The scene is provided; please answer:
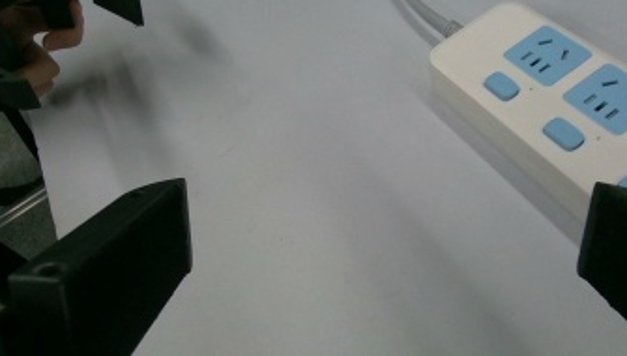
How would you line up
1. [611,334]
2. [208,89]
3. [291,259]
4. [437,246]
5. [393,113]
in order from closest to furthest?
[611,334], [437,246], [291,259], [393,113], [208,89]

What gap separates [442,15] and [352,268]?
179 mm

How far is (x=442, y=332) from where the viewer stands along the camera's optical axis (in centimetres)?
19.5

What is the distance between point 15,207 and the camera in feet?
4.283

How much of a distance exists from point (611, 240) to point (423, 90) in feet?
0.646

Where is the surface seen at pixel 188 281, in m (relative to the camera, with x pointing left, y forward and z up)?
(0.075, 0.252, -0.062)

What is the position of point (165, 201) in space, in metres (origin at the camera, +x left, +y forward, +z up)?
(0.030, 0.085, -0.005)

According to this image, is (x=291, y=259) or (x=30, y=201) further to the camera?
(x=30, y=201)

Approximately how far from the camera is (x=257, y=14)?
0.357m

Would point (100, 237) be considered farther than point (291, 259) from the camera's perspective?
No

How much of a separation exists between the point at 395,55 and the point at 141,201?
24.2 centimetres

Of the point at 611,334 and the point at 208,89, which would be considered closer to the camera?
the point at 611,334

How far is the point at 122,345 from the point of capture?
0.072 m

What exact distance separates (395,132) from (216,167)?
0.413ft

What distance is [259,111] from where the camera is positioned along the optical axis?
0.300 m

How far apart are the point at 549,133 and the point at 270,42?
0.226 metres

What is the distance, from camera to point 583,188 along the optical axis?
0.583ft

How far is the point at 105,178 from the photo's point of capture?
31.6 cm

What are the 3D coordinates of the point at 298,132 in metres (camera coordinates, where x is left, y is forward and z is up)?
(0.010, 0.280, 0.032)

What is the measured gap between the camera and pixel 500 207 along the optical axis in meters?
0.213

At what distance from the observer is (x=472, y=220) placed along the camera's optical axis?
0.215 metres

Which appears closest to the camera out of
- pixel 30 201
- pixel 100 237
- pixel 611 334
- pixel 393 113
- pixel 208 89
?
pixel 100 237

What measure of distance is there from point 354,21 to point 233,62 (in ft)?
0.342
